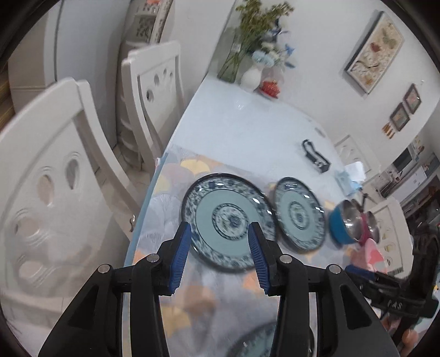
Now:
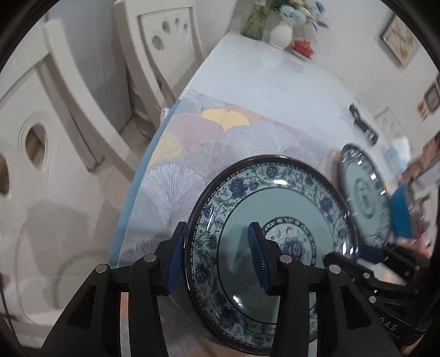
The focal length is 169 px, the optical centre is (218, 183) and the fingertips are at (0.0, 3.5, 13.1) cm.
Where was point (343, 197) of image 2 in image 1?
[277, 216]
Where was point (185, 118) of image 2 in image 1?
[170, 166]
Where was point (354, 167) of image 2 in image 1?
[291, 193]
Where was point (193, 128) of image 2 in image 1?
[175, 173]
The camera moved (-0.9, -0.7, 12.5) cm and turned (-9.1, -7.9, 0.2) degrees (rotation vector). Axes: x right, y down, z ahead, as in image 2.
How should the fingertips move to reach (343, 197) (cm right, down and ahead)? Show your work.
Same point in image 1: (277, 216)
Lens distortion: too large to triangulate
Depth ≈ 16.4 cm
Right of the camera ≈ 15.3 cm
Down from the camera ≈ 1.7 cm
Offset = (right, down, depth) - fingertips = (15.3, 1.7, 16.4) - (0.0, 3.5, 13.1) = (15.3, -1.8, 3.3) cm
Would the fingertips close on that exact spot? no
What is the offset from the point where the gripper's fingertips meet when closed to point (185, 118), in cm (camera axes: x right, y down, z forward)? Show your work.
Same point in image 1: (170, 166)
Lens distortion: too large to triangulate
Depth ≈ 17.1 cm
Right of the camera ≈ -3.6 cm
Down from the camera ≈ -7.0 cm
Offset = (right, down, depth) - fingertips = (-3.6, -7.0, 17.1) - (0.0, 3.5, 13.1) = (-3.6, -10.5, 4.0) cm
Would the fingertips close on that exact spot? no
